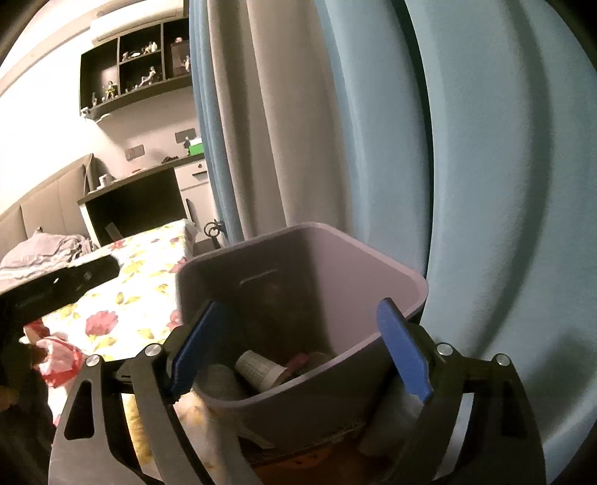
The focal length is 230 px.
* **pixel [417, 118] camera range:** 15.3 cm
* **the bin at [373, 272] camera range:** 26.7 cm
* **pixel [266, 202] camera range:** 44.0 cm
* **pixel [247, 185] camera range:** 43.4 cm
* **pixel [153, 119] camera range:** 139.7 cm
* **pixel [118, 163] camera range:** 138.4 cm
